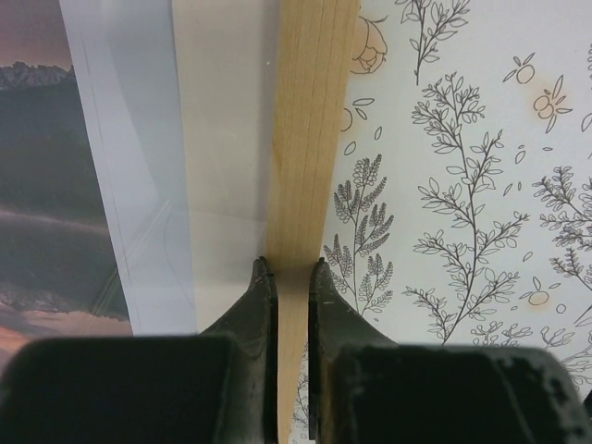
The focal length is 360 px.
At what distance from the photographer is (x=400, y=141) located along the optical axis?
139mm

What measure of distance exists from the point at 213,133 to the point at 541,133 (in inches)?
4.91

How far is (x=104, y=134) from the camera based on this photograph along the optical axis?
14.9 cm

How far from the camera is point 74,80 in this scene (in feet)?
0.454

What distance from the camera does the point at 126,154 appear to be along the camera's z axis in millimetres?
154

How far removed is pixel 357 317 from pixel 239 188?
91mm

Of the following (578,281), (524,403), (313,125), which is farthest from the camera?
(578,281)

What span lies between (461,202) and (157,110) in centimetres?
12.8

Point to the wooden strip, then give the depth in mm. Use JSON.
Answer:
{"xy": [310, 139], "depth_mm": 119}

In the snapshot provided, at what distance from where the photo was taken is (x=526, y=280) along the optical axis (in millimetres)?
169

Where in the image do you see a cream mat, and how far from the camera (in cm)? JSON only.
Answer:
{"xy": [222, 139], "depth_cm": 14.5}

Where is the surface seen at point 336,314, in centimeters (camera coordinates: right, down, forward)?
(0.9, 2.3, 8.9)

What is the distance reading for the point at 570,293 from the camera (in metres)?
0.170

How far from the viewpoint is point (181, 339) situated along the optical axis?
0.112 feet

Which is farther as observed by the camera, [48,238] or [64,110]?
[48,238]

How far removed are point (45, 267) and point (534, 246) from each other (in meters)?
0.242

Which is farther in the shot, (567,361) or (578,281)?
(567,361)

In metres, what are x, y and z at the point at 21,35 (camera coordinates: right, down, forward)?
(-0.102, -0.068, 0.131)

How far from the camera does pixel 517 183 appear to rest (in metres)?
0.144
